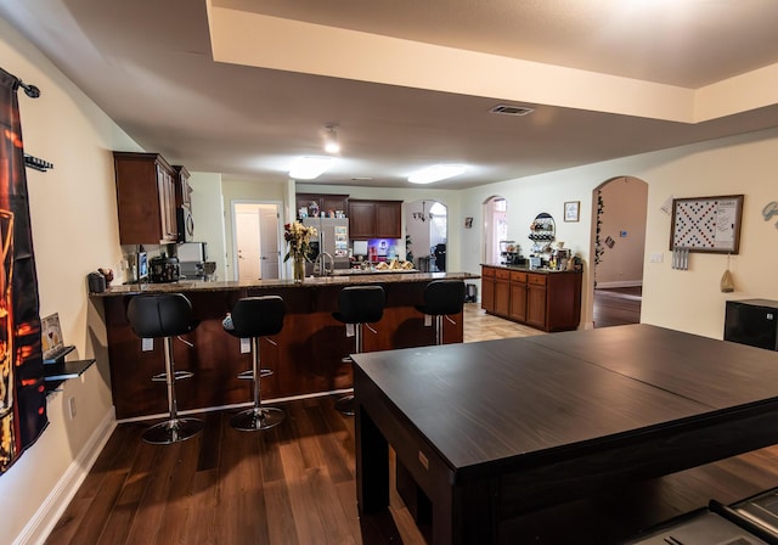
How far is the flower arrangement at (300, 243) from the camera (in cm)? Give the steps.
Edge pixels: (299, 220), (299, 258)
True size ≈ 32.3 cm
Size in pixels = 258 - 220 = 38 px
Focal length ≈ 390 px
Depth = focal length * true size / size in pixels = 390 * 32.3 / 38 = 331.5 cm
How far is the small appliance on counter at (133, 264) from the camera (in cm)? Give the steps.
Edge pixels: (135, 245), (135, 282)
True size ≈ 36.4 cm
Size in pixels = 282 - 245 = 37 px
Depth = focal length * true size / size in pixels = 390 * 36.4 / 37 = 383.7 cm
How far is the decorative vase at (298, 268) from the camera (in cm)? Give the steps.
Edge pixels: (299, 254), (299, 282)
True size ≈ 25.3 cm
Size in pixels = 282 - 254 = 28 px
Depth = focal length * true size / size in pixels = 390 * 25.3 / 28 = 352.4 cm
